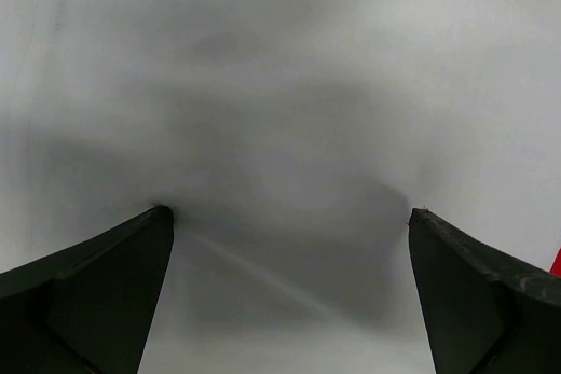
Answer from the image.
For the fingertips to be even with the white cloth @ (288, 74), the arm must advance 2.9 centimetres.
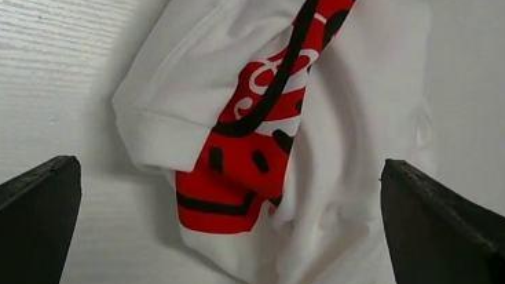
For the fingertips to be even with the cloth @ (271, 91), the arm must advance 7.1 centimetres.
